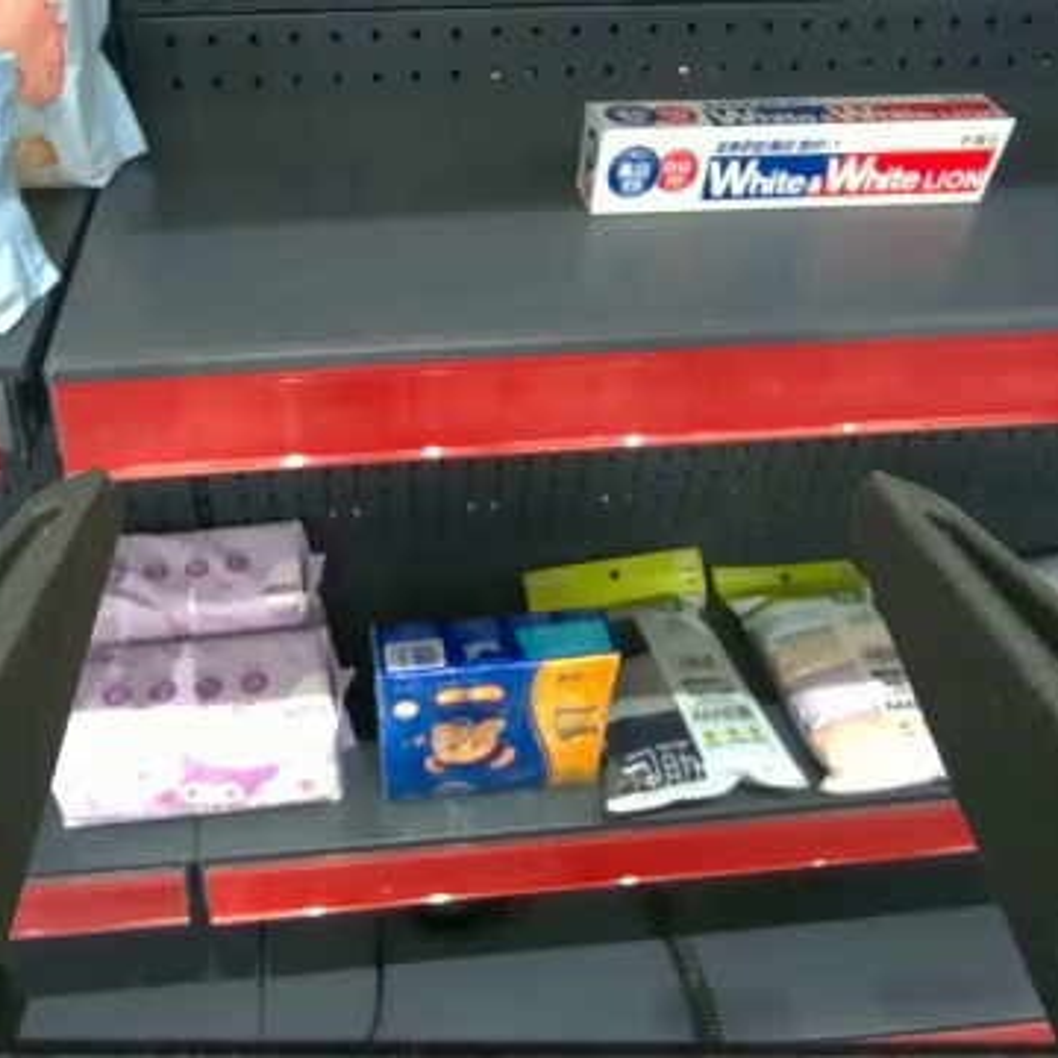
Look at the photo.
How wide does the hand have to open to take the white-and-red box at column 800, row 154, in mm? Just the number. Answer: 54
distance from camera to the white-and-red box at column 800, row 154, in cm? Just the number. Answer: 48.7
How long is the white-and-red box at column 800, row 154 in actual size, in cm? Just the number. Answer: 22.3
